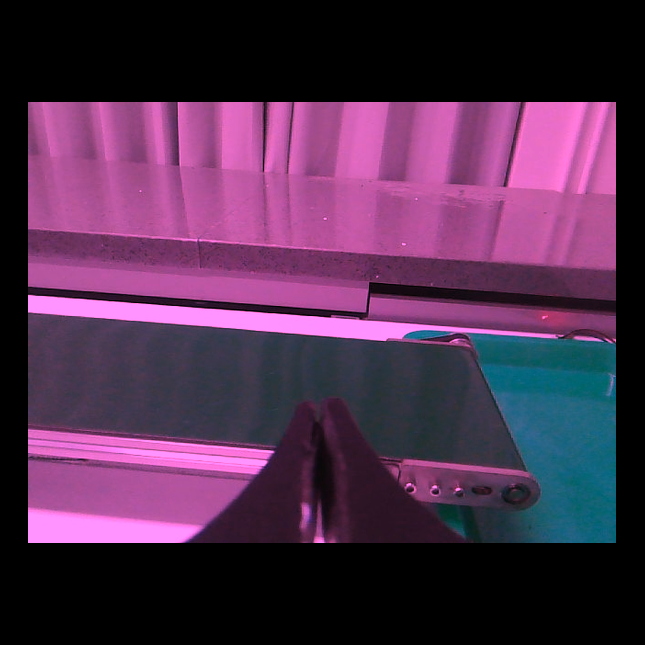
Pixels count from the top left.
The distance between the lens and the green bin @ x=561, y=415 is 41.0 cm.
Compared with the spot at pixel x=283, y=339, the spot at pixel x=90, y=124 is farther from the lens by 59.8 cm.
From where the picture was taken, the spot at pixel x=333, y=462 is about 8.4 cm away.
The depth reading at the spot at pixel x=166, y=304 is 58.8 cm.
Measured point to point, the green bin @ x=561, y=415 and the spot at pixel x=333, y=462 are 39.3 cm apart.
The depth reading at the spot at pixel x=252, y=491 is 7.4 cm.
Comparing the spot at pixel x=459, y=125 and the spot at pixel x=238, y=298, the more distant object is the spot at pixel x=459, y=125.
